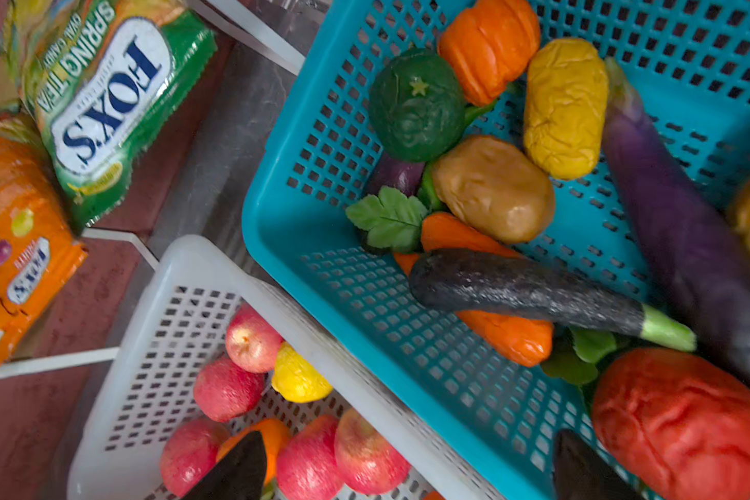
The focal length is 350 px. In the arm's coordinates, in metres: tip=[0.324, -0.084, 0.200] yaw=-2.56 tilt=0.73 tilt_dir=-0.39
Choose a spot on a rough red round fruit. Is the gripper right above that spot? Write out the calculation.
Rough red round fruit: pixel (690, 430)
Where the gripper would land: (503, 362)
Error right in the image ≈ 0.089 m
Error up in the image ≈ -0.016 m
Image right, in the arm's axes = (cos(yaw), sin(yaw)) = (cos(-2.56), sin(-2.56)) = (-0.836, -0.549)
Image up, in the arm's axes = (-sin(yaw), cos(yaw)) = (0.549, -0.836)
Move = error right × image right + error up × image up = 0.089 × (-0.836, -0.549) + (-0.016) × (0.549, -0.836) = (-0.083, -0.035) m
New position = tip + move = (0.324, -0.084) + (-0.083, -0.035) = (0.241, -0.119) m
Distance to move = √((-0.083)² + (-0.035)²) = 0.090 m
Lined up (within 0.02 m)? 0.090 ≥ 0.02, so no
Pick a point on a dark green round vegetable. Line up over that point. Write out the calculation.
Dark green round vegetable: pixel (415, 93)
Where the gripper would land: (503, 362)
Error right in the image ≈ -0.039 m
Error up in the image ≈ 0.160 m
Image right, in the arm's axes = (cos(yaw), sin(yaw)) = (cos(-2.56), sin(-2.56)) = (-0.836, -0.549)
Image up, in the arm's axes = (-sin(yaw), cos(yaw)) = (0.549, -0.836)
Move = error right × image right + error up × image up = -0.039 × (-0.836, -0.549) + 0.160 × (0.549, -0.836) = (0.120, -0.112) m
New position = tip + move = (0.324, -0.084) + (0.120, -0.112) = (0.444, -0.196) m
Distance to move = √(0.120² + (-0.112)²) = 0.164 m
Lined up to begin with (within 0.02 m)? 0.164 ≥ 0.02, so no
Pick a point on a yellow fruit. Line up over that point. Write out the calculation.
Yellow fruit: pixel (302, 385)
Where the gripper would land: (503, 362)
Error right in the image ≈ -0.150 m
Error up in the image ≈ -0.023 m
Image right, in the arm's axes = (cos(yaw), sin(yaw)) = (cos(-2.56), sin(-2.56)) = (-0.836, -0.549)
Image up, in the arm's axes = (-sin(yaw), cos(yaw)) = (0.549, -0.836)
Move = error right × image right + error up × image up = -0.150 × (-0.836, -0.549) + (-0.023) × (0.549, -0.836) = (0.113, 0.102) m
New position = tip + move = (0.324, -0.084) + (0.113, 0.102) = (0.437, 0.018) m
Distance to move = √(0.113² + 0.102²) = 0.152 m
Lined up to begin with (within 0.02 m)? 0.152 ≥ 0.02, so no
